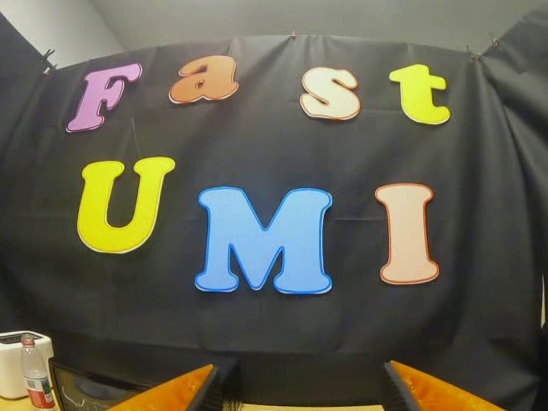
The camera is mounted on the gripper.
* **the point at (129, 365) depth:** 70.6 cm.
* **the point at (231, 194) depth:** 83.1 cm.
* **the point at (185, 47) depth:** 106.5 cm.
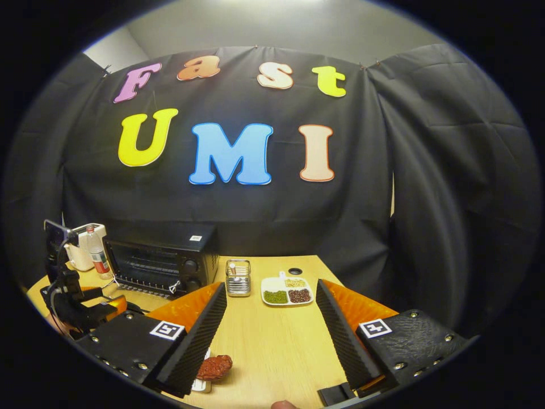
* **the point at (184, 130) depth:** 66.0 cm.
* **the point at (357, 313) depth:** 8.5 cm.
* **the point at (147, 199) depth:** 66.6 cm.
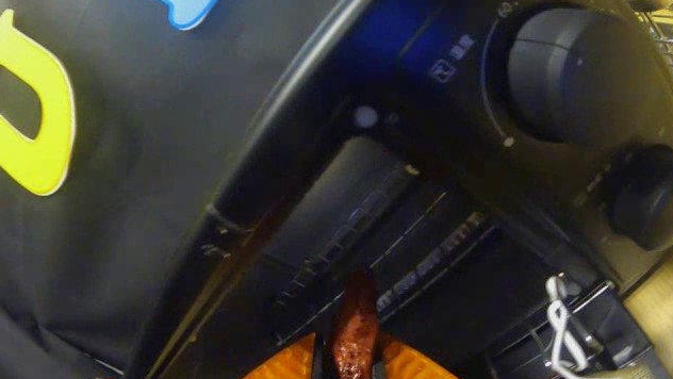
* **the point at (315, 13) depth:** 35.2 cm.
* **the point at (144, 282) depth:** 54.8 cm.
* **the point at (143, 39) depth:** 35.5 cm.
